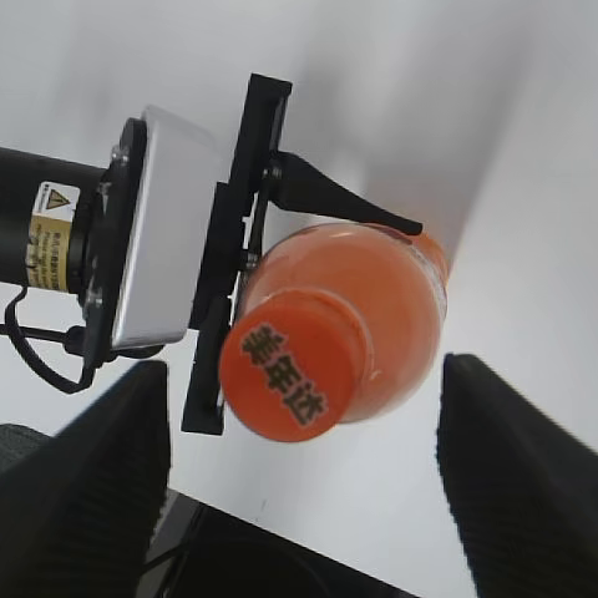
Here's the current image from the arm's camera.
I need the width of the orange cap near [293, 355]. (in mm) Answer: Best guess: 33mm.
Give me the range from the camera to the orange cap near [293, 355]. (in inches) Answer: 4.9in.
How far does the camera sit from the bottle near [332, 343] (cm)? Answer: That's 12.3cm.
